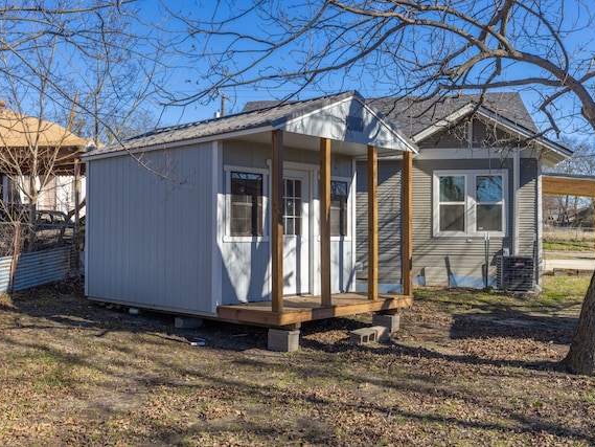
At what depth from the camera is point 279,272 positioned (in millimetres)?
7589

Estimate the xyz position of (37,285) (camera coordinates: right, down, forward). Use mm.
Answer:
(-4894, 1159, 11704)

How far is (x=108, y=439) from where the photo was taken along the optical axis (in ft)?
14.8

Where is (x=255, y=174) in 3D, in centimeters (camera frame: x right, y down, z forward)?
(-60, -71, 891)

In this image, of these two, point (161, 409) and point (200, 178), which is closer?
point (161, 409)

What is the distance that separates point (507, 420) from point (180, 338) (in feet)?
15.3

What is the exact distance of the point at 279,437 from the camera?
15.2 ft

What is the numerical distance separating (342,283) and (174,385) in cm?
474

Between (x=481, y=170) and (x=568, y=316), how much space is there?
4154 mm

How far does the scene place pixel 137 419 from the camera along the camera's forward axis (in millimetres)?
4958

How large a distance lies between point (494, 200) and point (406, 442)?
10.1 m

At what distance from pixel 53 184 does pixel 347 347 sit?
14.2 meters

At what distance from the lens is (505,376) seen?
642 centimetres

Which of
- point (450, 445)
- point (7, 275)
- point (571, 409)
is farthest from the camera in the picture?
point (7, 275)

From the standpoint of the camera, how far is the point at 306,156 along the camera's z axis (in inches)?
383

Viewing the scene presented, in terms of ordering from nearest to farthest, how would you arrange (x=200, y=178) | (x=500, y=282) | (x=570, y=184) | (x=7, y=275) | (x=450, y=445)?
(x=450, y=445) < (x=200, y=178) < (x=7, y=275) < (x=500, y=282) < (x=570, y=184)

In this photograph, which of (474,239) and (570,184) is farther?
(570,184)

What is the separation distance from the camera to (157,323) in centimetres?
925

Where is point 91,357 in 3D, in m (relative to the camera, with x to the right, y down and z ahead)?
(-2.30, 1.50, 6.96)

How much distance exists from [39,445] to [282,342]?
12.1ft

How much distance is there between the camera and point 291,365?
22.8 ft

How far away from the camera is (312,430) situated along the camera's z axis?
15.7 feet

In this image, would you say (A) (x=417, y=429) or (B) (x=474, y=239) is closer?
(A) (x=417, y=429)
